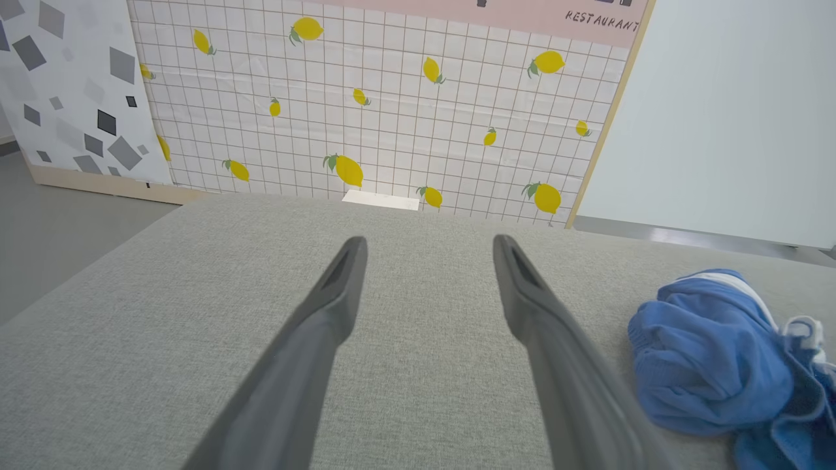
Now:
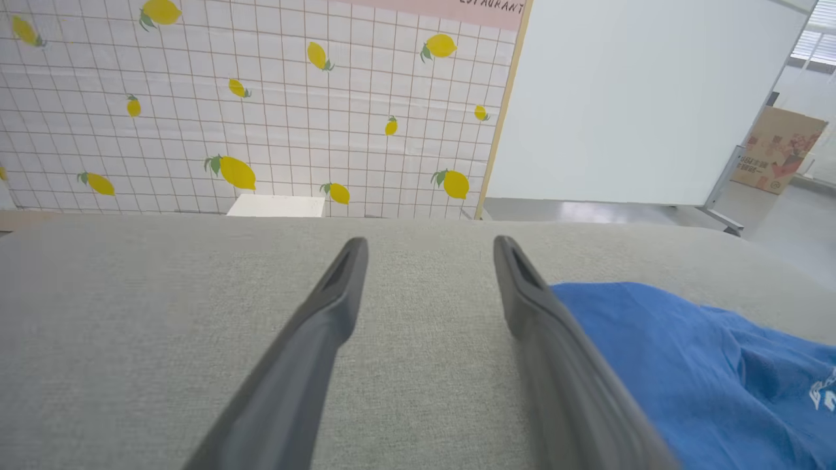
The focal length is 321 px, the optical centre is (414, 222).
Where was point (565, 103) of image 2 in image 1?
[675, 123]
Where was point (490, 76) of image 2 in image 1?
[597, 92]
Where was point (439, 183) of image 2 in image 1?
[530, 195]
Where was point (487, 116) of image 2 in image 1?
[588, 132]
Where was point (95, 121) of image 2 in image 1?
[243, 118]
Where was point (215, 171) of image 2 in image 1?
[331, 167]
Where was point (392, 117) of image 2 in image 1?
[492, 129]
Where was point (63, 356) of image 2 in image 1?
[268, 289]
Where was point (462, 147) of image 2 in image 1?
[558, 162]
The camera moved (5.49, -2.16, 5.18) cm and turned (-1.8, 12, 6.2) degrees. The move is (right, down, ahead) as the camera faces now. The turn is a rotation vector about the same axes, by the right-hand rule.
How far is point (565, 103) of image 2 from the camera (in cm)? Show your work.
Match in image 1: (675, 123)
Lens distortion: too large to triangulate
Estimated depth ≈ 103.9 cm
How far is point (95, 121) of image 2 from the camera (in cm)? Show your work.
Match in image 1: (243, 118)
Lens distortion: too large to triangulate
Estimated depth ≈ 71.1 cm
